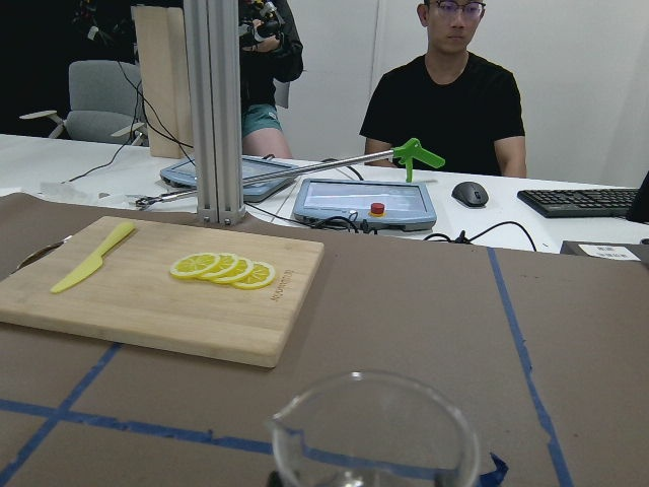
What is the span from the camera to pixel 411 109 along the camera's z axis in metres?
1.52

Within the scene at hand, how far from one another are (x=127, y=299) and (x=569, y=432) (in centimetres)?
43.7

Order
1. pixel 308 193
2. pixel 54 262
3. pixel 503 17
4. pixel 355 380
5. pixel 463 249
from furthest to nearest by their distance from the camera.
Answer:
1. pixel 503 17
2. pixel 308 193
3. pixel 463 249
4. pixel 54 262
5. pixel 355 380

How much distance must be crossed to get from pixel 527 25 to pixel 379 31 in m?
0.71

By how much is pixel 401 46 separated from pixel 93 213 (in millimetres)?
2007

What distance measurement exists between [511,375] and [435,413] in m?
0.10

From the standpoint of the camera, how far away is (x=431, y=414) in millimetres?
394

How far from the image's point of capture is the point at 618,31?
7.250ft

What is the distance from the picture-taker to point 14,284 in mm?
513

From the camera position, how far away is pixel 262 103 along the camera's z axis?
5.580 ft

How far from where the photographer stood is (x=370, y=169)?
1.31 metres

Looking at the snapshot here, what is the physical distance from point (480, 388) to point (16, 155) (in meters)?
1.41

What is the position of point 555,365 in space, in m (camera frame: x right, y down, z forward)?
(0.225, 0.121, 0.458)

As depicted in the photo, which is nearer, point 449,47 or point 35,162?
point 35,162

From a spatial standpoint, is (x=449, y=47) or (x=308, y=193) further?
(x=449, y=47)

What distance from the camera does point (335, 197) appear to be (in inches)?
41.59

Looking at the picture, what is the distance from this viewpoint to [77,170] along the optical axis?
1223 millimetres

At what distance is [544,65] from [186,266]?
2.34m

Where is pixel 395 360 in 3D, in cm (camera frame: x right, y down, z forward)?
(6.8, 11.5, 45.6)

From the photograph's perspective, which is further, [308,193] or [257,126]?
[257,126]

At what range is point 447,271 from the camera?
0.62 m

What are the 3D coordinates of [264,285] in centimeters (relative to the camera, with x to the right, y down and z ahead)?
(-7.0, 5.0, 53.2)

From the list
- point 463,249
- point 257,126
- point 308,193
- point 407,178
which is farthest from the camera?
point 257,126
